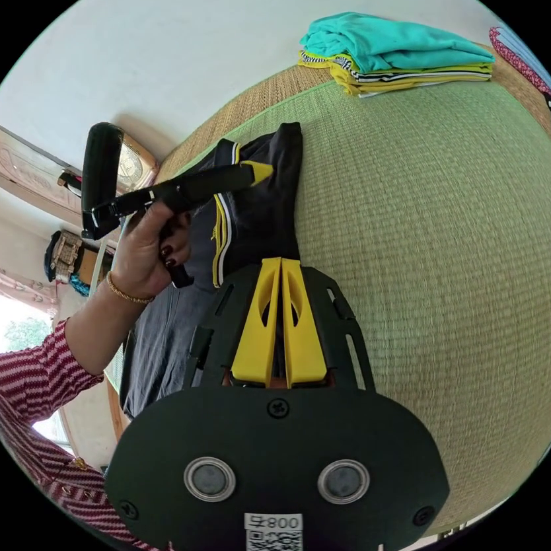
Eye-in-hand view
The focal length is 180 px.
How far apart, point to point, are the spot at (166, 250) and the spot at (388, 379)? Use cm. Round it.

approx. 22 centimeters

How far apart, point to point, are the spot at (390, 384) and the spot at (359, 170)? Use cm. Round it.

approx. 20 centimeters

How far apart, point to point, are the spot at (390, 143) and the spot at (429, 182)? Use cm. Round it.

approx. 7 centimeters

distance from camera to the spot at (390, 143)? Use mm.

approx. 146 millimeters

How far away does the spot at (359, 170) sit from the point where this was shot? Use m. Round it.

approx. 0.16 meters

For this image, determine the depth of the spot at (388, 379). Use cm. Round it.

approx. 11 centimeters

